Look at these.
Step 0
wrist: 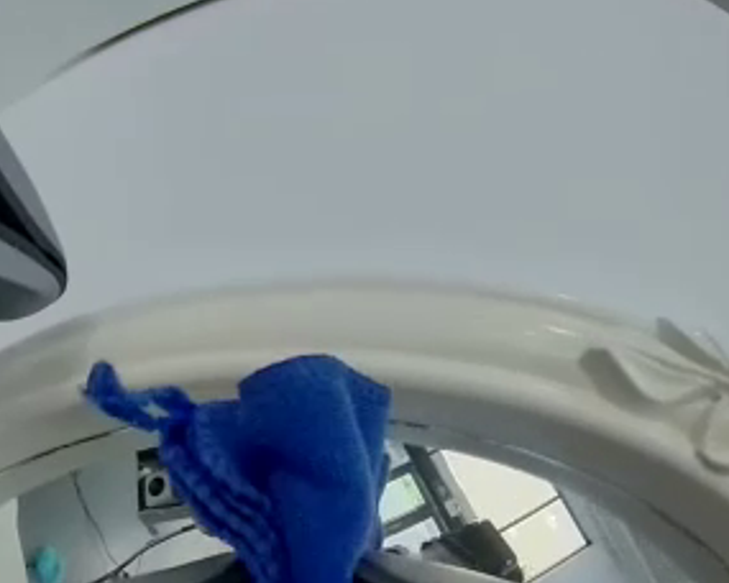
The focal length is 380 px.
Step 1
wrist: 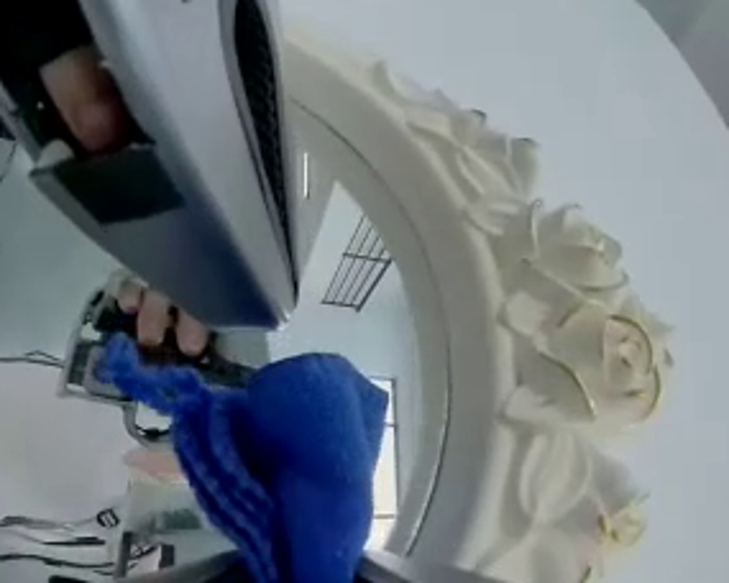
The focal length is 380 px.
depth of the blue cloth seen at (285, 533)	3.1 inches.
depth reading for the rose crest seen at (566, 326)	5.5 inches.
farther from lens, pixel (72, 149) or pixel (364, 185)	Pixel (364, 185).
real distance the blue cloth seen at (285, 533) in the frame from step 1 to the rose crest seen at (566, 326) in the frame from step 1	4.8 inches.
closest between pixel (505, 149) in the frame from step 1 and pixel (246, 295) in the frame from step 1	Pixel (246, 295) in the frame from step 1.
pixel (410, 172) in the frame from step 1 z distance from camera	7.8 inches.
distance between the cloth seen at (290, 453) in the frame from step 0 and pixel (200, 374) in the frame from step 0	2.4 inches.
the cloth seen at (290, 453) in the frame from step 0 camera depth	3.3 inches.
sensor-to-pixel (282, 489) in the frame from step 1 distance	3.3 inches.
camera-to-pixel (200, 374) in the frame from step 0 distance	5.0 inches.
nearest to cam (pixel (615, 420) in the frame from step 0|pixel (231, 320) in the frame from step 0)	Pixel (615, 420) in the frame from step 0.
